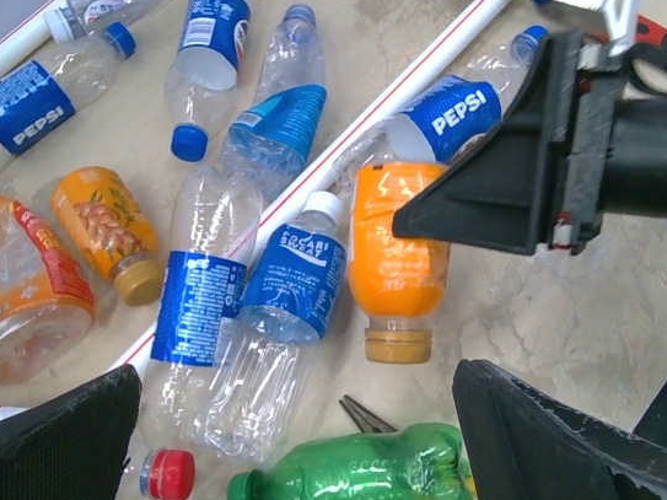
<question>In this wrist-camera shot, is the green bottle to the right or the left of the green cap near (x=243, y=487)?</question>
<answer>right</answer>
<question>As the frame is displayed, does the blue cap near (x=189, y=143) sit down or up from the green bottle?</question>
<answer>up</answer>
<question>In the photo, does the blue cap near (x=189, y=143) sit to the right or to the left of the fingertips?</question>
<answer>left</answer>
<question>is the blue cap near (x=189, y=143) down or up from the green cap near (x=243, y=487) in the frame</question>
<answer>up</answer>
